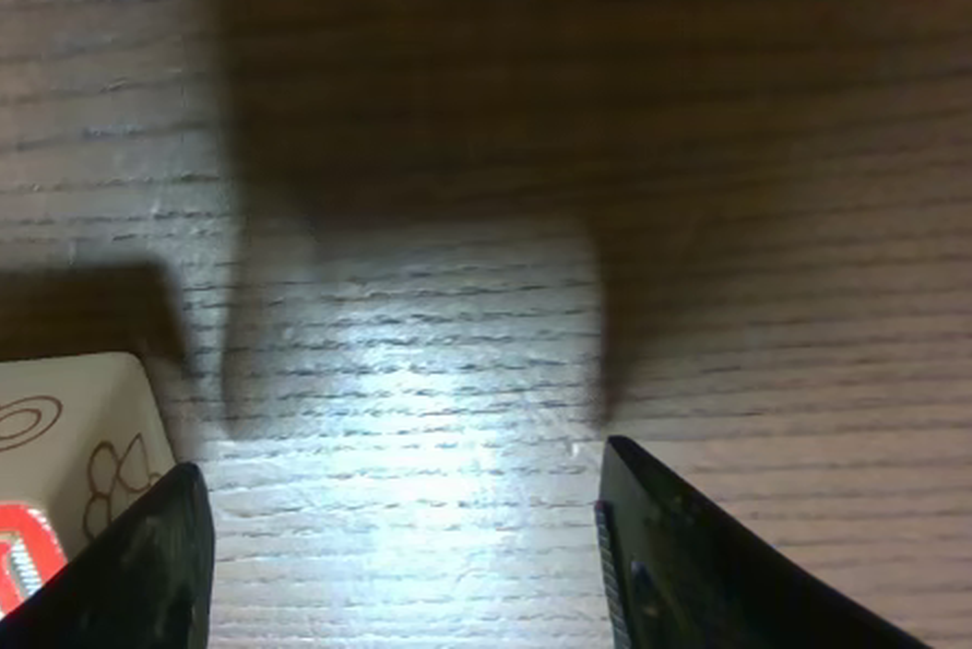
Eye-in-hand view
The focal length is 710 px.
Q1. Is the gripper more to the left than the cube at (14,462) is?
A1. no

